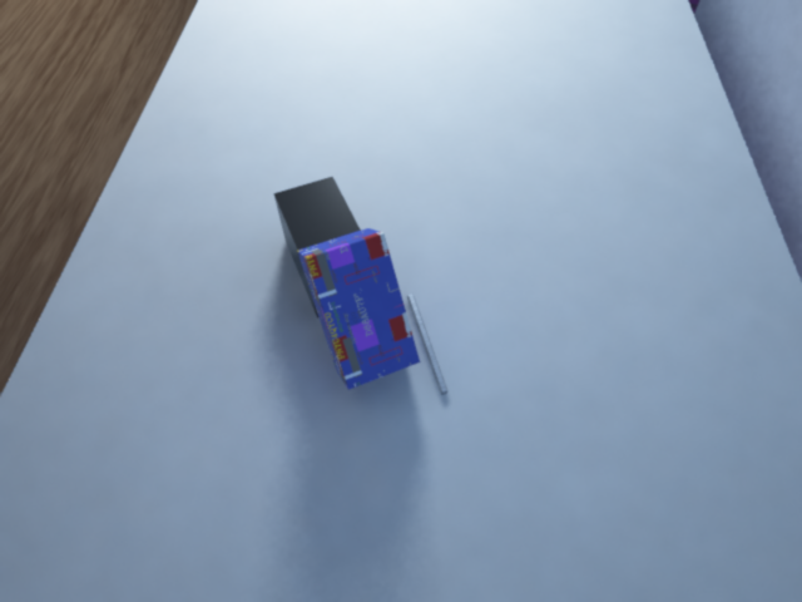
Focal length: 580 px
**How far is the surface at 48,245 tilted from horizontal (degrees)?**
90

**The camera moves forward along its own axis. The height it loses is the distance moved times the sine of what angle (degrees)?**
55

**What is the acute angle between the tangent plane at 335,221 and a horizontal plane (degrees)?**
0

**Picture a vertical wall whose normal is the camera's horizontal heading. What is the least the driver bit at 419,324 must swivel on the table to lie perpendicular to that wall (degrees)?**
16

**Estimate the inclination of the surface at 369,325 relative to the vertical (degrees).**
41

